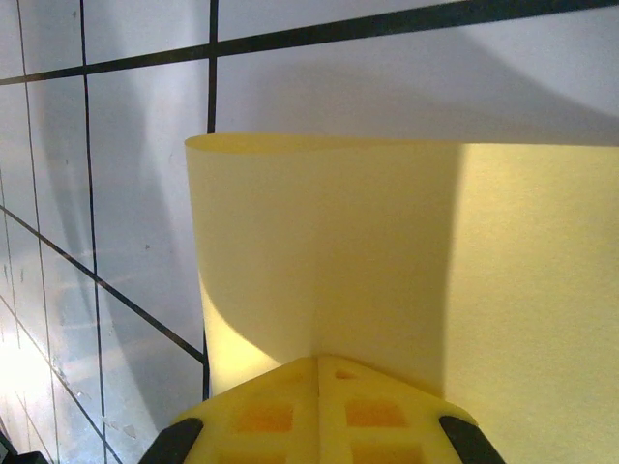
distance camera to the spot at 66,138: 199 millimetres
distance camera to the spot at 48,158: 223 millimetres
distance camera to the spot at 432,38: 67 millimetres
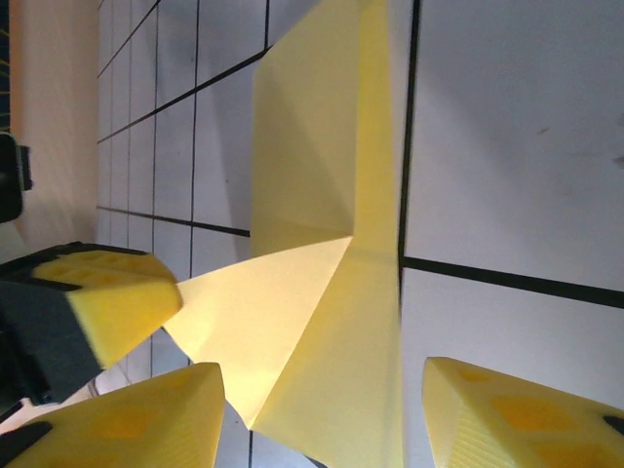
distance camera to the spot at 578,268: 95 millimetres
distance camera to the spot at 565,174: 97 millimetres
distance camera to the spot at 616,372: 89 millimetres
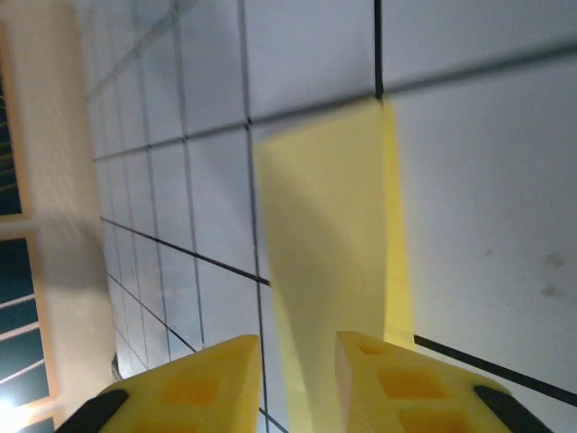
distance camera to the spot at 286,92: 189 millimetres
distance camera to the spot at 562,394: 107 millimetres
distance camera to the spot at 185,249: 330 millimetres
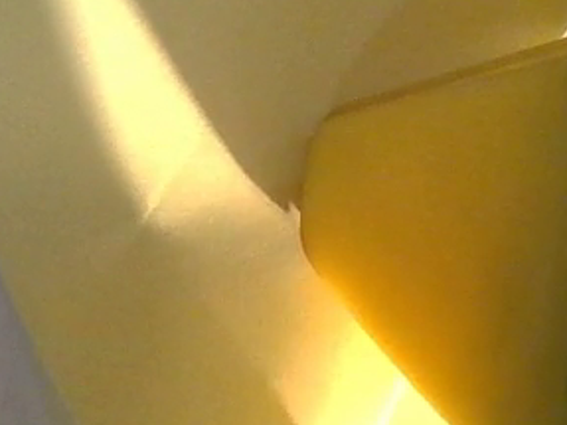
distance camera to the spot at 70,224: 73 millimetres
distance camera to the spot at 259,299: 83 millimetres
distance camera to the spot at 162,18: 77 millimetres
